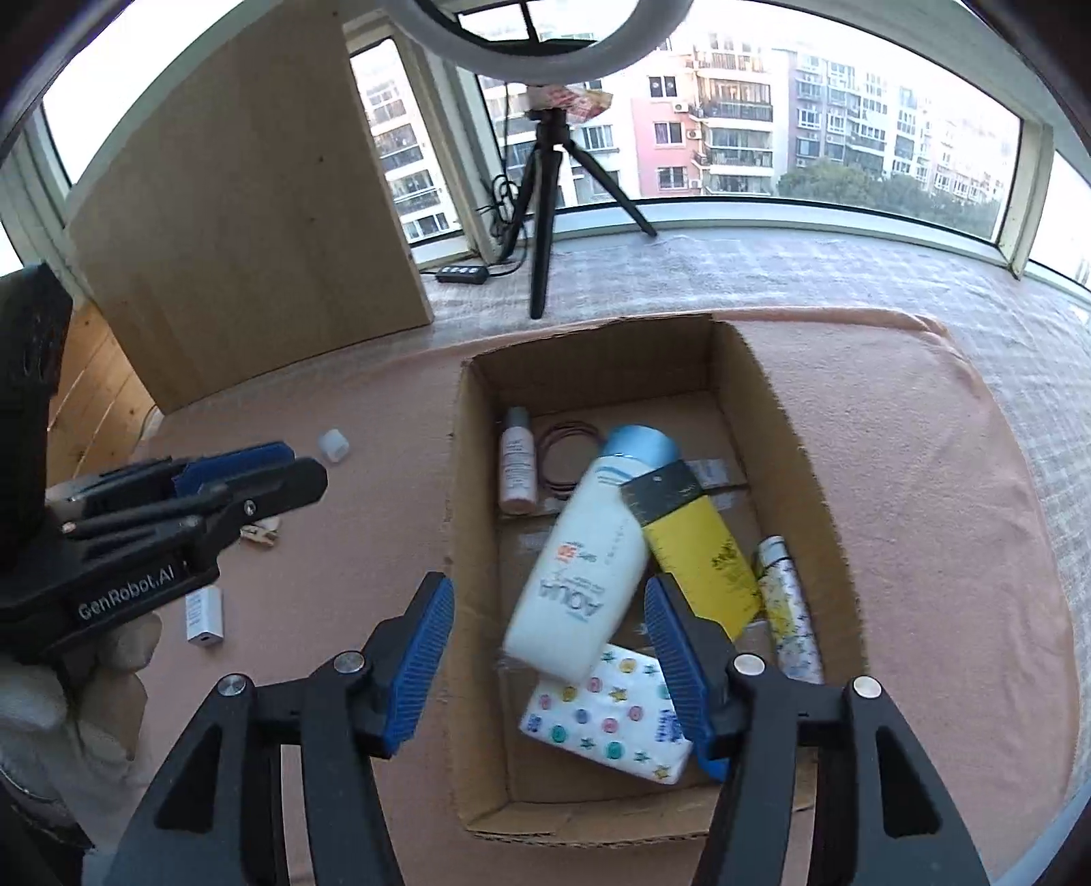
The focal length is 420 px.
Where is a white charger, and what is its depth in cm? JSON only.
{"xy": [202, 604], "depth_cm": 24.7}
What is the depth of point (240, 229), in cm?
30.2
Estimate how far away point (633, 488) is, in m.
0.21
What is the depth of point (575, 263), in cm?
41.4
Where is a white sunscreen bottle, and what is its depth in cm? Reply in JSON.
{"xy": [585, 576], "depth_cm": 17.7}
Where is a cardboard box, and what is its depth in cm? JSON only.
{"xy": [687, 376], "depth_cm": 27.0}
